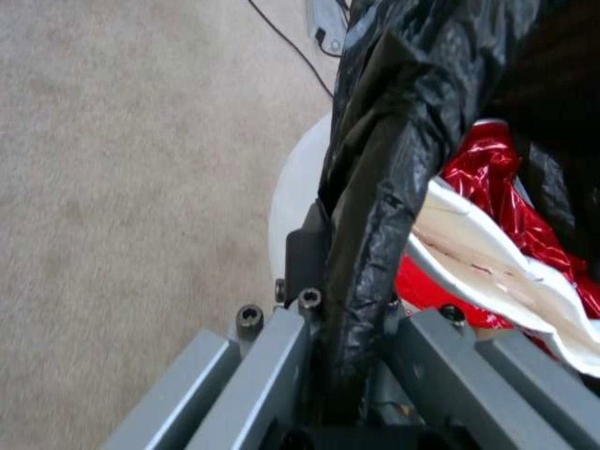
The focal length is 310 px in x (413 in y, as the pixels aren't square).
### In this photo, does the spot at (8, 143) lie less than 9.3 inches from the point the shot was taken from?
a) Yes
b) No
b

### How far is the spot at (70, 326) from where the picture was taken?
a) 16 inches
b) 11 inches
a

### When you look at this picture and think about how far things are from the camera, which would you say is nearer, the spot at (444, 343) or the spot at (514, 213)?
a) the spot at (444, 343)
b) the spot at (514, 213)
a

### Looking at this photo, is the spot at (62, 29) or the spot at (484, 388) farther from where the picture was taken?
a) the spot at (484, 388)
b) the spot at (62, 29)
b

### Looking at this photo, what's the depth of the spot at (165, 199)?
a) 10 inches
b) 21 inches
b

